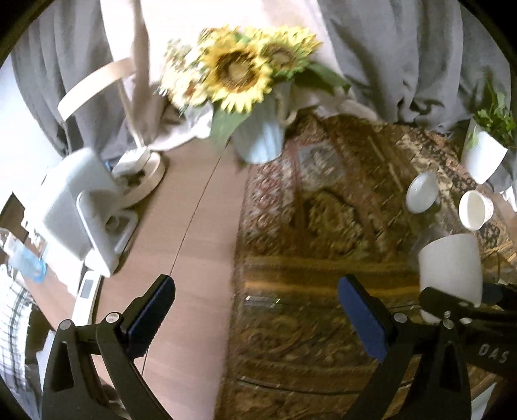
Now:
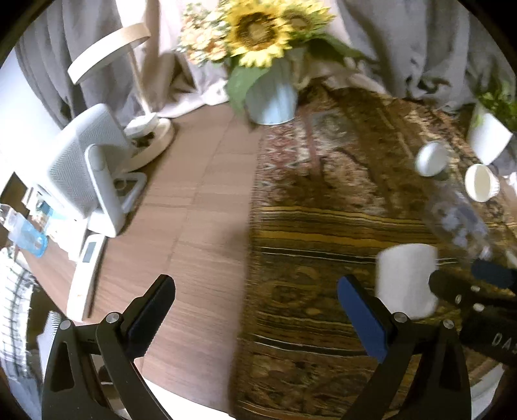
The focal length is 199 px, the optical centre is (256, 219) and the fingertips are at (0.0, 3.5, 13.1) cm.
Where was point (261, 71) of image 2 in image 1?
[242, 116]
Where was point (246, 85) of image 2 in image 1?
[229, 129]
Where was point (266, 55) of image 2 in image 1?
[246, 99]
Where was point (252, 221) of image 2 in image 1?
[236, 270]
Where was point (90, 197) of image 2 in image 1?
[84, 241]
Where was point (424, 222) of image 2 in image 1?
[409, 263]
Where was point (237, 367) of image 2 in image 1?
[221, 401]
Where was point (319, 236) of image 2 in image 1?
[299, 287]
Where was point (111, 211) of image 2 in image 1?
[104, 254]
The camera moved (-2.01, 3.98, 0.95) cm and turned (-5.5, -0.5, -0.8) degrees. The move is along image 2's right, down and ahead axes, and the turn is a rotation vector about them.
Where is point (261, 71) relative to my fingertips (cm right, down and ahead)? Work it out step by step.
Same point in image 1: (242, 116)
Lens distortion: too large to triangulate
Estimated depth ≈ 20.6 cm
Right of the camera ≈ 0.7 cm
Down from the camera ≈ -19.2 cm
From the fingertips = (right, down, depth) - fingertips = (0.7, -19.2, 20.6) - (0.0, 3.5, 13.1) = (0.7, -22.7, 7.5) cm
Would the fingertips close on that exact spot? no
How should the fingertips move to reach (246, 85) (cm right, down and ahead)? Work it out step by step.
Same point in image 1: (229, 129)
Lens distortion: too large to triangulate
Estimated depth ≈ 22.5 cm
Right of the camera ≈ -1.3 cm
Down from the camera ≈ -18.2 cm
From the fingertips = (right, down, depth) - fingertips = (-1.3, -18.2, 22.5) - (0.0, 3.5, 13.1) = (-1.3, -21.7, 9.4) cm
Would the fingertips close on that exact spot? no
